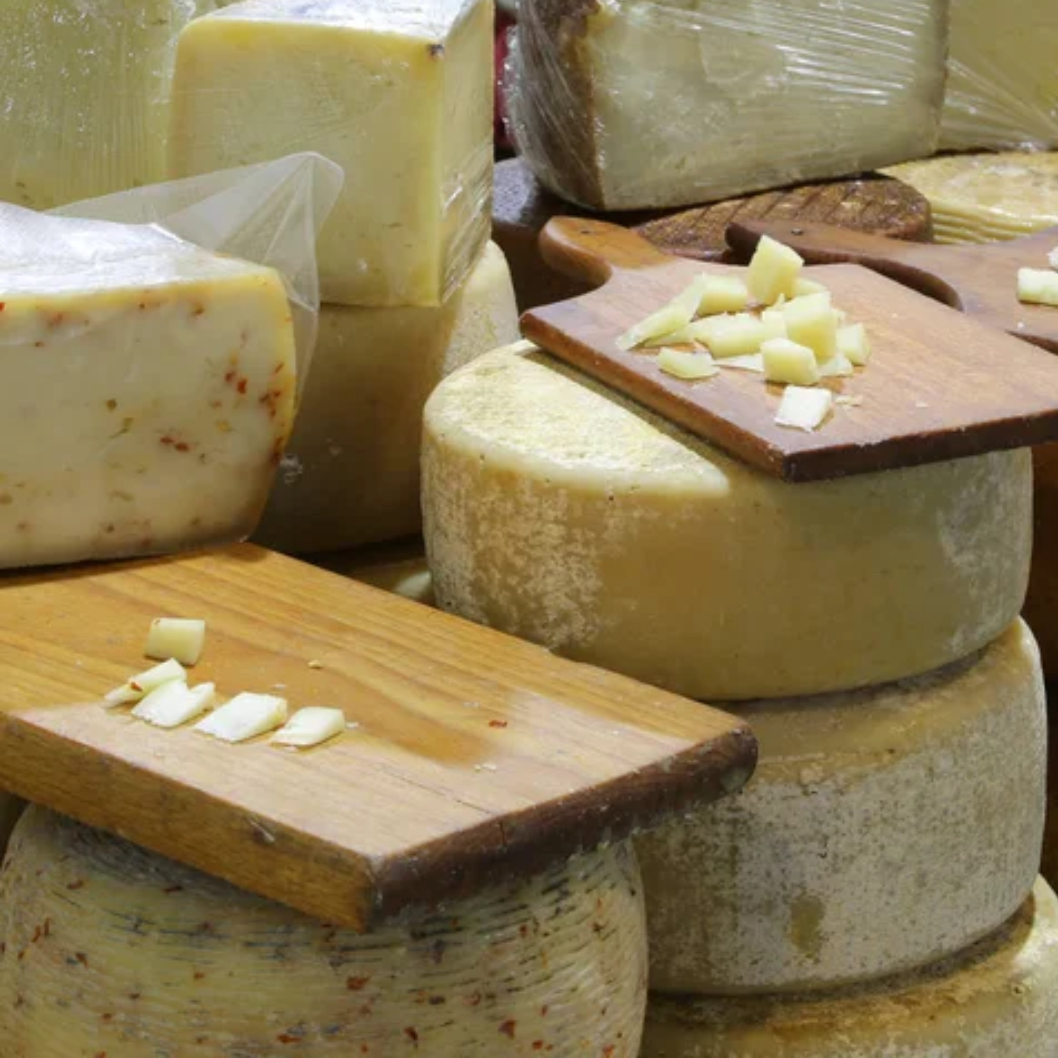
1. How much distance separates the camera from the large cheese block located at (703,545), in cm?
Approx. 138.0 cm.
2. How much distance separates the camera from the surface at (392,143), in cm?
Approx. 154.4 cm.
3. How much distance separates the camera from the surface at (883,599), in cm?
Approx. 141.4 cm.
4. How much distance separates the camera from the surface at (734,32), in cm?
Approx. 190.9 cm.
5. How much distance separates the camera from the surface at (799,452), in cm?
Approx. 135.1 cm.
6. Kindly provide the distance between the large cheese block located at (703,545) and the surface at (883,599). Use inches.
Approx. 3.6 in.
